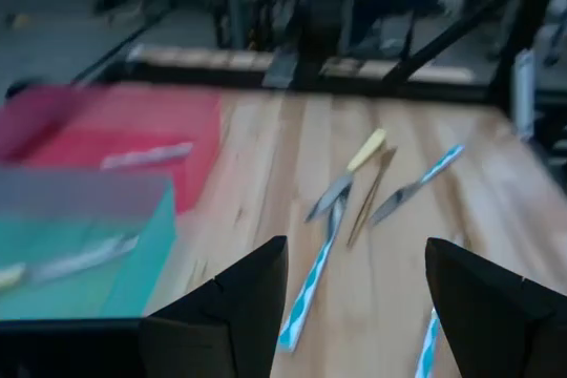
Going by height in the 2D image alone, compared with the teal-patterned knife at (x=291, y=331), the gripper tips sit higher.
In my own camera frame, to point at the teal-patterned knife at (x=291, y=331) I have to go down.
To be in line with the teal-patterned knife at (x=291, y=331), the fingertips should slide 4 cm to the left.
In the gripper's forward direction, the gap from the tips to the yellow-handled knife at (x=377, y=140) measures 41 cm.
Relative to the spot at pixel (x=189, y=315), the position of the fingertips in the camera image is higher.
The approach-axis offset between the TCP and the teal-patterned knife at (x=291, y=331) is 12 cm.
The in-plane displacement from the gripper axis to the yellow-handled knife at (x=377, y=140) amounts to 7 cm to the right and 5 cm down.
